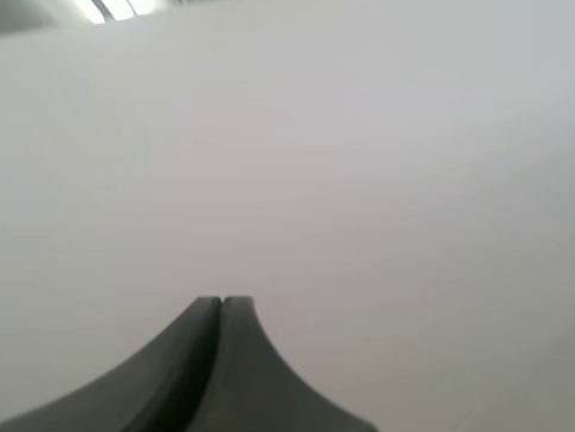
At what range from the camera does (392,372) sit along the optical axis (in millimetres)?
550

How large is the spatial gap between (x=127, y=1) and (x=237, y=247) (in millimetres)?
2355

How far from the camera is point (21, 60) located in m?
0.58

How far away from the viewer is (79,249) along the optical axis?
1.869 ft

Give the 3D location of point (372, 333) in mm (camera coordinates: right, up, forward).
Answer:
(100, -139, 553)

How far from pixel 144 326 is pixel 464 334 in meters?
0.38

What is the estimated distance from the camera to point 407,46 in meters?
0.57

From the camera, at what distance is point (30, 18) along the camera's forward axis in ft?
8.70

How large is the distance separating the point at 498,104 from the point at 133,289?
1.648 ft

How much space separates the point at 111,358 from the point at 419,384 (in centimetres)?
37.1

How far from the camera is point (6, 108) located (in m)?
0.58

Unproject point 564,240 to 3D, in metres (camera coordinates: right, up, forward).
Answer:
(0.329, -0.029, 0.552)

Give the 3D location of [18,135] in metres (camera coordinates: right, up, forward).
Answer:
(-0.349, 0.104, 0.579)

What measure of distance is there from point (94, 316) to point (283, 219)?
0.26 m

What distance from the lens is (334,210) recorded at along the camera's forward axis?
22.14 inches

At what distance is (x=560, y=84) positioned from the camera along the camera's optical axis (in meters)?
0.56

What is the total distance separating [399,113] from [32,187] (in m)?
0.47

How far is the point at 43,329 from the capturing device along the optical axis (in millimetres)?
565
